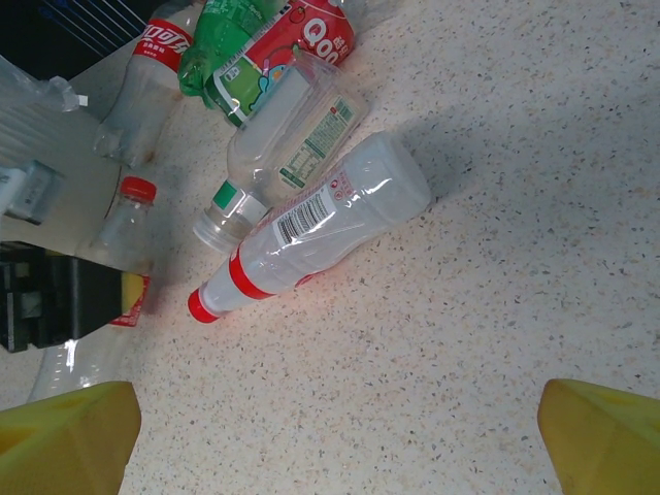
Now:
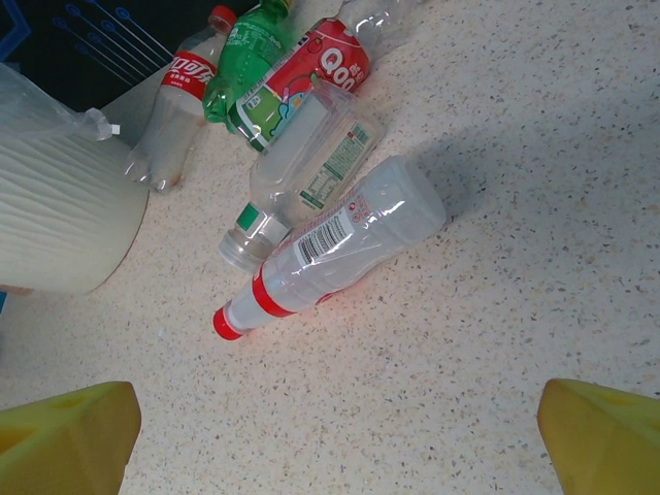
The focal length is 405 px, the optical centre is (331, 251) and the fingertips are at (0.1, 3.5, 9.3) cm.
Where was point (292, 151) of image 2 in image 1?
[272, 126]
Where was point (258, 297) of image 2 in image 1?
[235, 278]
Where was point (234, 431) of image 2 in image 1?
[210, 416]
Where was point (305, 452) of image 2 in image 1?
[283, 436]
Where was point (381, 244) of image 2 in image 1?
[363, 224]
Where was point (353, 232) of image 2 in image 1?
[335, 211]
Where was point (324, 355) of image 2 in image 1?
[304, 338]
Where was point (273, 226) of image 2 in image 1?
[252, 205]
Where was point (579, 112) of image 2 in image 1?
[567, 92]
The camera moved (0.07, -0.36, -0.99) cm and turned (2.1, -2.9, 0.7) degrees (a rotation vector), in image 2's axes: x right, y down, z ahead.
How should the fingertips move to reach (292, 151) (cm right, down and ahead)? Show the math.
Match in image 1: (272, 126)
Lens distortion: small
Corrected for the turn = (272, 126) rotated by (-2.1, 2.9, -0.7) degrees = (292, 143)
Parallax in y = 143 - 151 = -8 px, too small to triangulate
Depth: about 30.9 cm
Right of the camera = (x - centre x) * depth / focal length = (292 - 331) * 30.9 / 405 = -3.0 cm
Down from the camera = (y - centre y) * depth / focal length = (151 - 251) * 30.9 / 405 = -7.6 cm
Offset = (right, down, depth) - fingertips = (-3.0, -7.6, 30.9) - (0.1, 3.5, 9.3) = (-3.1, -11.1, 21.6) cm
Between the fingers? no
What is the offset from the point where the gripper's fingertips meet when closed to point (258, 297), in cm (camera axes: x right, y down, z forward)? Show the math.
Match in image 1: (235, 278)
Lens distortion: small
Corrected for the turn = (235, 278) rotated by (-2.1, 2.9, -0.7) degrees = (257, 294)
Parallax in y = 294 - 297 = -3 px, too small to triangulate
Depth: about 29.6 cm
Right of the camera = (x - centre x) * depth / focal length = (258 - 331) * 29.6 / 405 = -5.3 cm
Down from the camera = (y - centre y) * depth / focal length = (297 - 251) * 29.6 / 405 = 3.4 cm
Offset = (right, down, depth) - fingertips = (-5.3, 3.4, 29.6) - (0.1, 3.5, 9.3) = (-5.4, -0.1, 20.3) cm
Between the fingers? no
